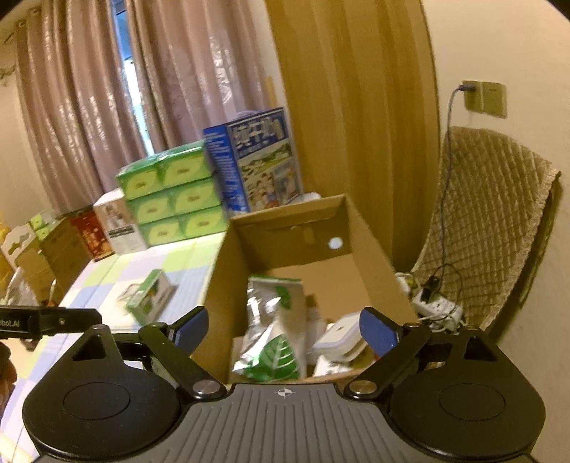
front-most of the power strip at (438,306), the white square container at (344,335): The white square container
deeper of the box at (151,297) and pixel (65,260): Pixel (65,260)
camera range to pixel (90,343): 66 mm
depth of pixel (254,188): 653 mm
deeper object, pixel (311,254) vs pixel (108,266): Pixel (108,266)
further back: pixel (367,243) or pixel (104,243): Pixel (104,243)
